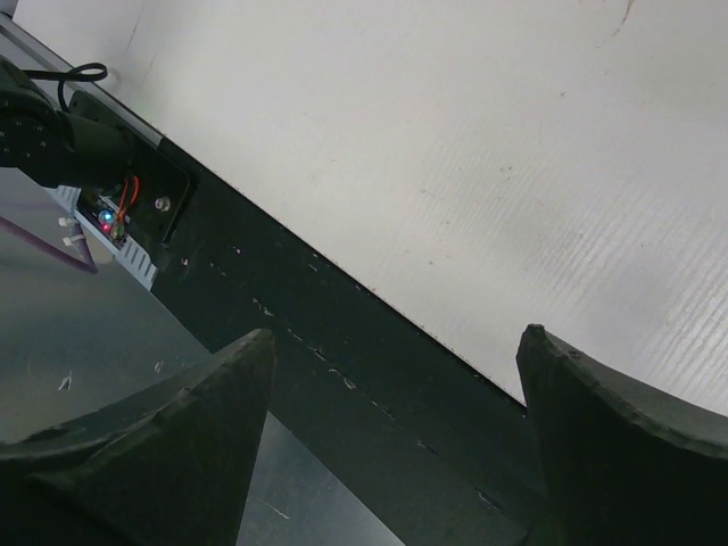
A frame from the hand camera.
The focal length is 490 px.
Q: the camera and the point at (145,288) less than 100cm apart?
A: yes
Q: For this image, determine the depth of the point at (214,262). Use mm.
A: 429mm
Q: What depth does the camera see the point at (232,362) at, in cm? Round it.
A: 12cm
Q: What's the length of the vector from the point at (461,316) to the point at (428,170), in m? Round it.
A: 0.10m
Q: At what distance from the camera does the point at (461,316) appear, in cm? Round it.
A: 32cm
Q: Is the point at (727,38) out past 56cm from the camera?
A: no
